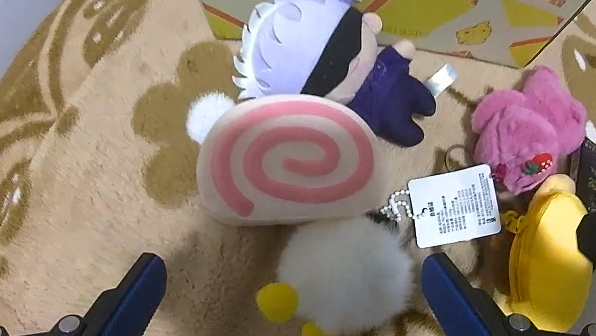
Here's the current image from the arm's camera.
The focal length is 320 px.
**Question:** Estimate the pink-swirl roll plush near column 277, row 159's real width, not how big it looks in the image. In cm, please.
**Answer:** 5.1

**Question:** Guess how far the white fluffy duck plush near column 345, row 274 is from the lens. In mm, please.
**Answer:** 121

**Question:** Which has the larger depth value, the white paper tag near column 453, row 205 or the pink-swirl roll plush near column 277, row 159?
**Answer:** white paper tag

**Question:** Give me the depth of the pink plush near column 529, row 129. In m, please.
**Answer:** 0.136

